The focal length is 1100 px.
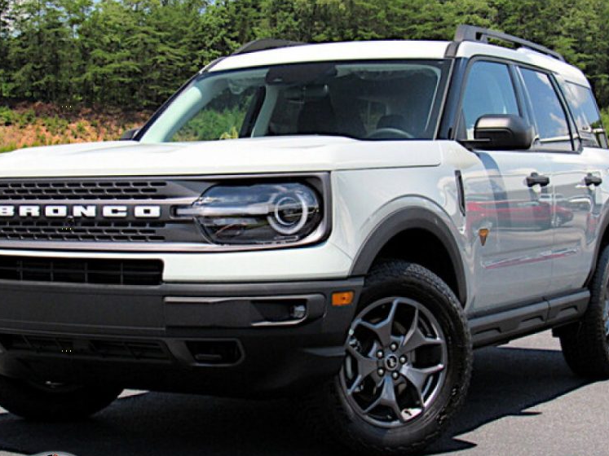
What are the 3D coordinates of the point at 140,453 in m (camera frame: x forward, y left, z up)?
(5.01, 0.75, -1.03)

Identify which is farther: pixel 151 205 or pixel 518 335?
pixel 518 335

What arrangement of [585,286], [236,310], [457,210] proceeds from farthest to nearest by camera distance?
[585,286]
[457,210]
[236,310]

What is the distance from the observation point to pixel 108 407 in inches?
242

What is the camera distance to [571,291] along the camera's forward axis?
6.77m

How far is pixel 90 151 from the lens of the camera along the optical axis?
491 cm

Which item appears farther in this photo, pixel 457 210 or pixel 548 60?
pixel 548 60

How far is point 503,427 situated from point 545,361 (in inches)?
96.5

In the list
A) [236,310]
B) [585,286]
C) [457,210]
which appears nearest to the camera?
[236,310]

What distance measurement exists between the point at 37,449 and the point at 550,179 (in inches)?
128

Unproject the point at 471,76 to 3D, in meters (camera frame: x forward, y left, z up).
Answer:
(5.96, -0.90, 0.82)

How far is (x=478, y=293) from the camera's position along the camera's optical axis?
18.3ft

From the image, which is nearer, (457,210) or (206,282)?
(206,282)

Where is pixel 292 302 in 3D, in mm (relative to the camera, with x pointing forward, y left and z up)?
(4314, 48, -291)

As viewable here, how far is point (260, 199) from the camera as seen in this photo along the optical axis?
4.40 m

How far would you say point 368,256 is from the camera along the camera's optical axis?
4597 millimetres

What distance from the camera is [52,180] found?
4695 mm

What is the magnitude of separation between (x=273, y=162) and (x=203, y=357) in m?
0.83

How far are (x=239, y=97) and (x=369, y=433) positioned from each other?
7.96 ft

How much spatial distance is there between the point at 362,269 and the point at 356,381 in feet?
1.69

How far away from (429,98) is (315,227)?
1.56 meters

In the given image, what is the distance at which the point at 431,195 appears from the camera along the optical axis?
5134 millimetres

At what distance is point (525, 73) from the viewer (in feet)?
22.1
